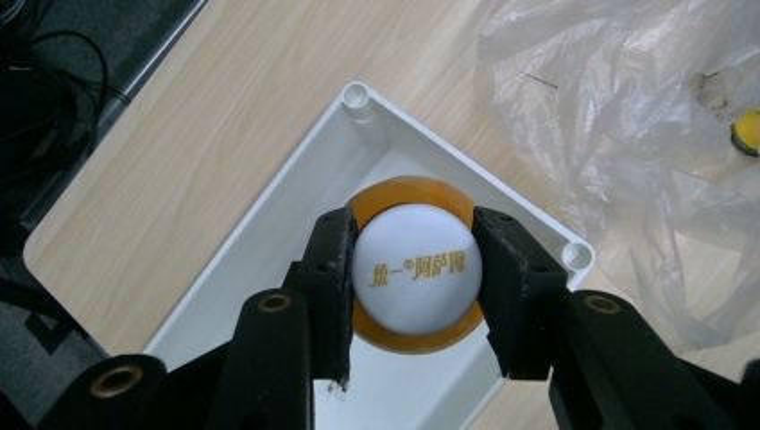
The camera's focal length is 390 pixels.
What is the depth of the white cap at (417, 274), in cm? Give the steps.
True span ≈ 3.0 cm
Edges: (417, 205), (417, 334)
Span in pixels = 334 − 205 = 129 px
Distance from the camera = focal length × true span ÷ span in pixels = 390 × 3.0 ÷ 129 = 9.1 cm
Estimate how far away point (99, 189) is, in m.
0.38
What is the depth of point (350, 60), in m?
0.35
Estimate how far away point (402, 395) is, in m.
0.32
